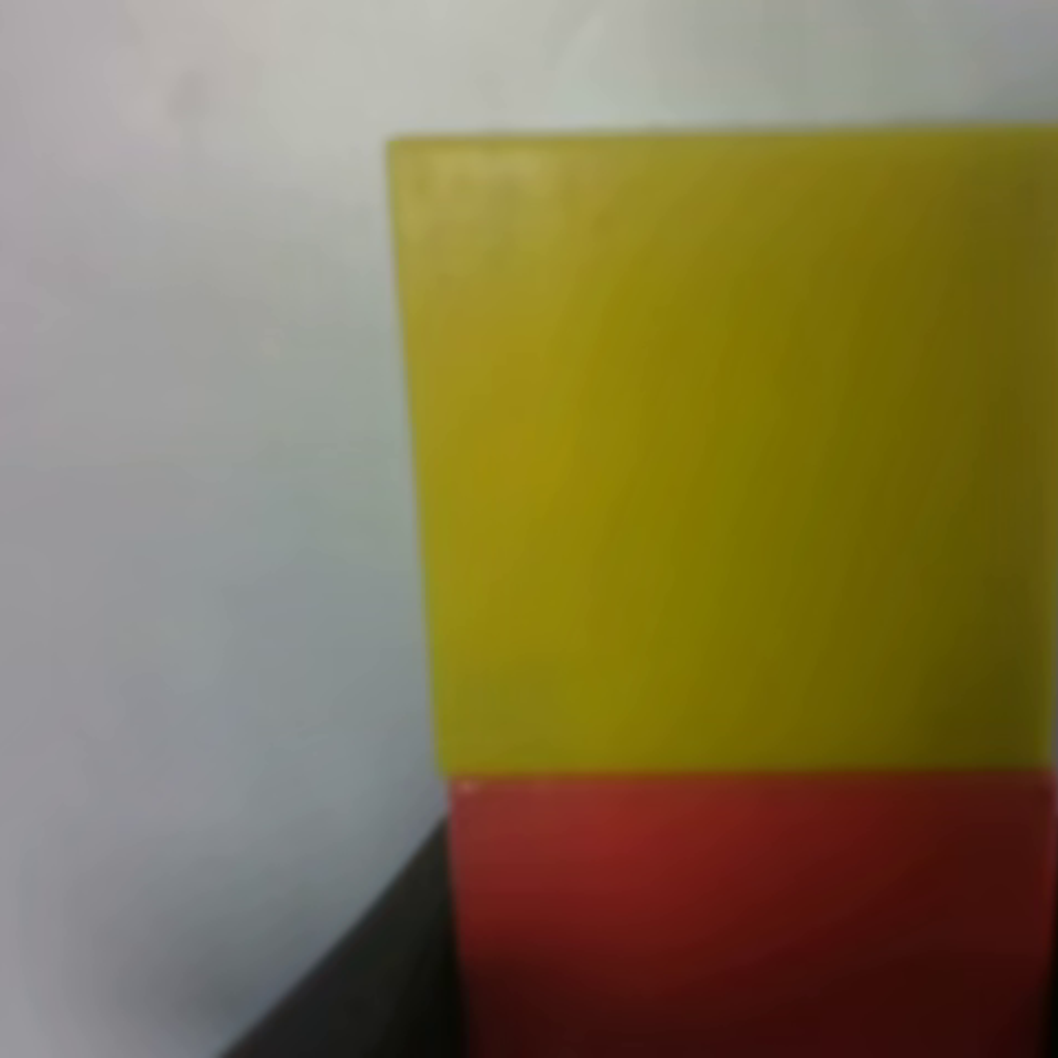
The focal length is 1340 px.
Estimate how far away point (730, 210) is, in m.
0.092
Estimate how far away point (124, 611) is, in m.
0.131
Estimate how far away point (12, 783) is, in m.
0.135
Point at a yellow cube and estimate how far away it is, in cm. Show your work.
Location: (737, 441)
Edge pixels: (736, 136), (746, 770)
Span in the image = √((746 − 736)² + (770 − 136)²) = 634 px
True span ≈ 4.7 cm
Depth = focal length × true span / span in the image = 1340 × 4.7 / 634 = 9.9 cm
